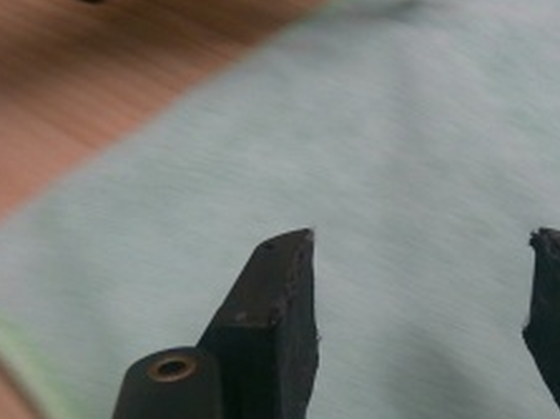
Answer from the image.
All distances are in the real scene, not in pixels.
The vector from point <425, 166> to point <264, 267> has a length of 103mm.
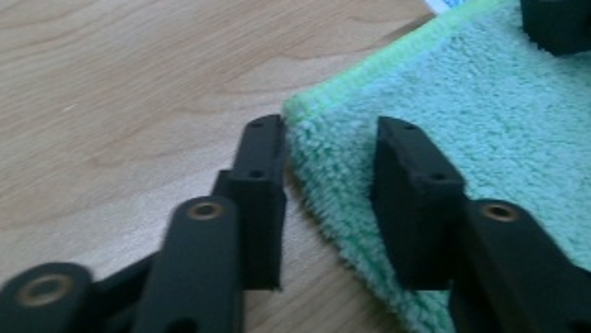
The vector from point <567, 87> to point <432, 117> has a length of 51mm.
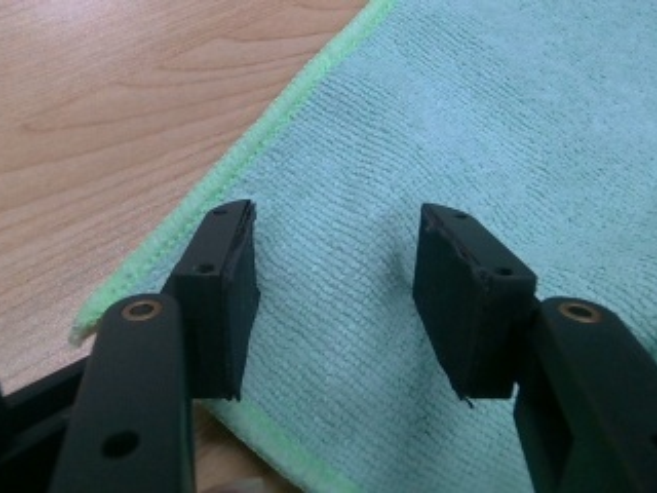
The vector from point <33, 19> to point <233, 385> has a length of 124mm.
